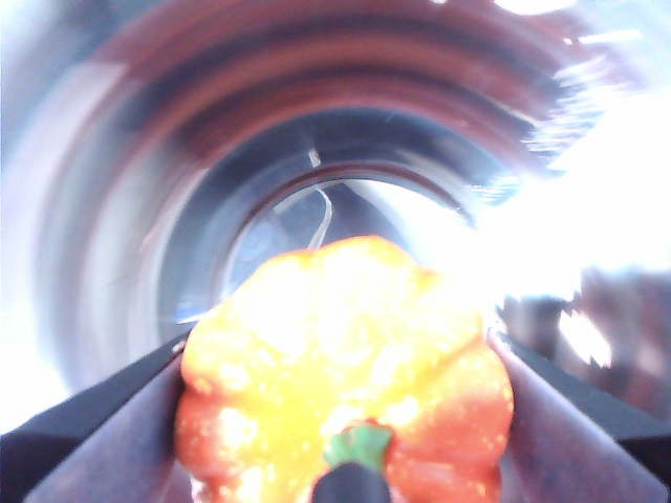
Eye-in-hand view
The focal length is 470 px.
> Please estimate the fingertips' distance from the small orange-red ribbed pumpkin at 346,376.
1.3 in away.
